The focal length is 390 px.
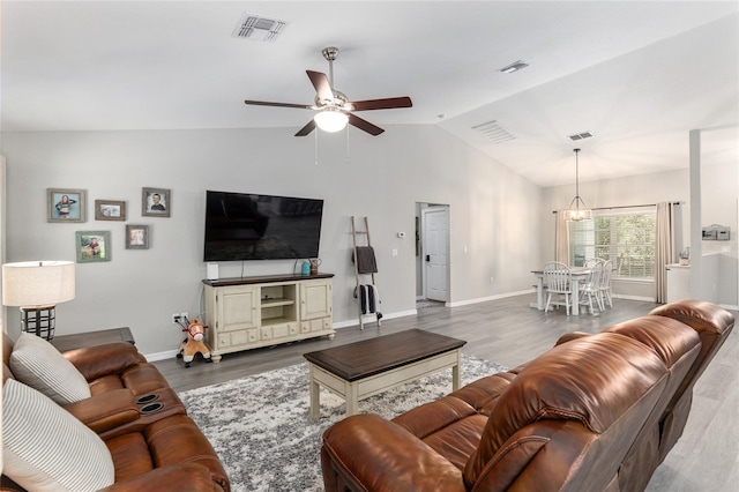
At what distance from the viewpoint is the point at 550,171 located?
330 inches

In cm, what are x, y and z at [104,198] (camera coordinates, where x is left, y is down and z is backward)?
(265, -48, -393)

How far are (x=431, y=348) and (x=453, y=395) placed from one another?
85 centimetres

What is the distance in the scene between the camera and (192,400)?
317cm

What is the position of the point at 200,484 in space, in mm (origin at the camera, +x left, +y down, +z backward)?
(497, 700, -1155)

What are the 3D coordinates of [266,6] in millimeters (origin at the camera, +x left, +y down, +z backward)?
(616, -1428, -2344)

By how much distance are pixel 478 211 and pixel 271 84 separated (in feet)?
17.4

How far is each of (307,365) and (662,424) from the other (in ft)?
9.56

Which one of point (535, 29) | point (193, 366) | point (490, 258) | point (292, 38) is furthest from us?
point (490, 258)

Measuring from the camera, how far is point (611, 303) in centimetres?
714

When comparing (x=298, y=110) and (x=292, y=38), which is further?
(x=298, y=110)

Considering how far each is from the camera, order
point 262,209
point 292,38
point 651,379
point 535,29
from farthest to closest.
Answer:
point 262,209, point 535,29, point 292,38, point 651,379

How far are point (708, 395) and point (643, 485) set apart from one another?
6.32 ft

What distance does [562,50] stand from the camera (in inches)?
150

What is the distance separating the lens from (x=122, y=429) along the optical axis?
179 cm

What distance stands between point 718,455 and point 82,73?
186 inches

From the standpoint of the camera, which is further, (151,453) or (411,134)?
(411,134)

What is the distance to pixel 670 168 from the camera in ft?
24.7

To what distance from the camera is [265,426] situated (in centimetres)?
272

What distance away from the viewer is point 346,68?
3541mm

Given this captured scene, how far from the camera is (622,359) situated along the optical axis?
1.11 meters

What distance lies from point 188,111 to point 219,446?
3013 mm

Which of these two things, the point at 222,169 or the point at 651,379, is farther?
the point at 222,169
